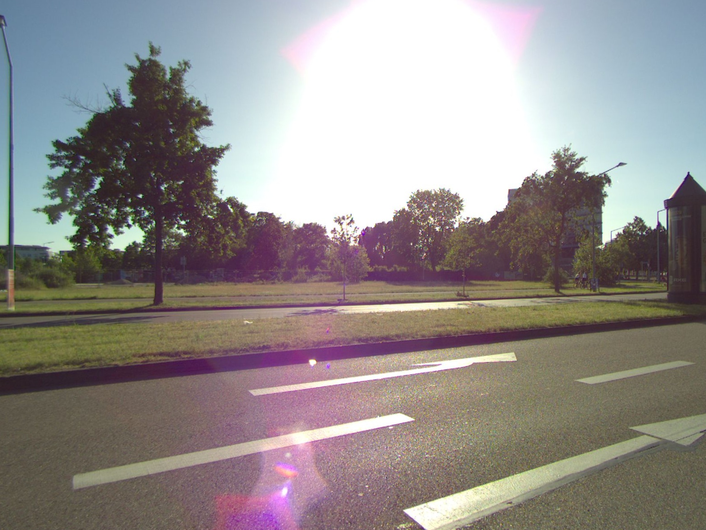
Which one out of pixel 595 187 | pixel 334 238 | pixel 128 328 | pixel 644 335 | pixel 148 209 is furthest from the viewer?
pixel 595 187

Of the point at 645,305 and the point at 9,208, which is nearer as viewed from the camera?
the point at 645,305

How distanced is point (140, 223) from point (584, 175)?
3159cm

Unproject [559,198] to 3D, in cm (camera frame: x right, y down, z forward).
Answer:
(1704, -526, 3666)

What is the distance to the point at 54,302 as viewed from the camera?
2028 centimetres

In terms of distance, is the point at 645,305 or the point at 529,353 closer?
the point at 529,353

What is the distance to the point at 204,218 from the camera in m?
21.5

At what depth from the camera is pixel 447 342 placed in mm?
8688

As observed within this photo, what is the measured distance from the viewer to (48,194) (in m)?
18.6

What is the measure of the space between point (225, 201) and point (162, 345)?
1498cm

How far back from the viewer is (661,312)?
13.5 metres

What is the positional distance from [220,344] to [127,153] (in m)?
15.1

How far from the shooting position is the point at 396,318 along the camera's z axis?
34.2 feet

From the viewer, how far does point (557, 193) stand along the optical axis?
35.8 metres

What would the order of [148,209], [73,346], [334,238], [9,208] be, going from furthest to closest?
[334,238]
[148,209]
[9,208]
[73,346]

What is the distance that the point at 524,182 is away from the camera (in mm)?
34215

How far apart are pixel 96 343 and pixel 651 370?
8502 millimetres

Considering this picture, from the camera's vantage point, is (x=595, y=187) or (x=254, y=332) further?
(x=595, y=187)

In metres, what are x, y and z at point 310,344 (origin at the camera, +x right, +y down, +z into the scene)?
(-0.71, 1.27, 7.39)

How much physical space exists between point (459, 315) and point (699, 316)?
887cm

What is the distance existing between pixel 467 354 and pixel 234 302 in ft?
50.9

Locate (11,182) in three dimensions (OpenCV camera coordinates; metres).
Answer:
(-13.72, -3.15, 17.65)

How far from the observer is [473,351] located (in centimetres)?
783
